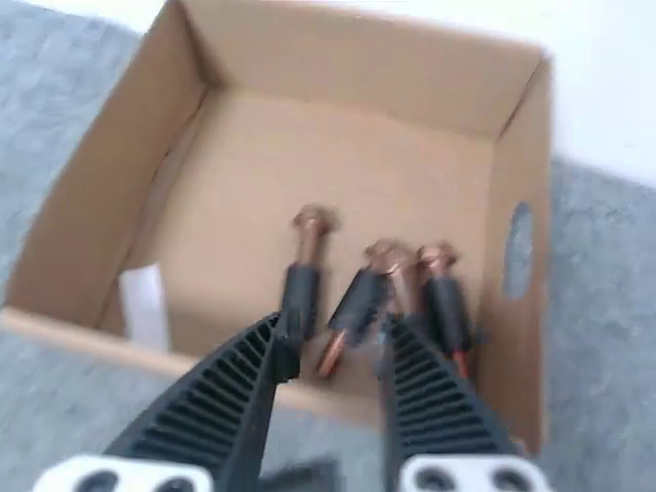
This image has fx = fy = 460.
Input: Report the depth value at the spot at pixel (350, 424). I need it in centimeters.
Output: 21.1
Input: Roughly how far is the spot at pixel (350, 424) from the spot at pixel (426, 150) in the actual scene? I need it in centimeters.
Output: 15.9
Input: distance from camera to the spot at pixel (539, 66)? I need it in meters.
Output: 0.229
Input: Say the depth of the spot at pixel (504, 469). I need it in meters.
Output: 0.075
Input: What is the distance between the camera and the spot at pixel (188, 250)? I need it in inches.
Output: 9.4
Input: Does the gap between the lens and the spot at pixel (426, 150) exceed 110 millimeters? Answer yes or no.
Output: Yes
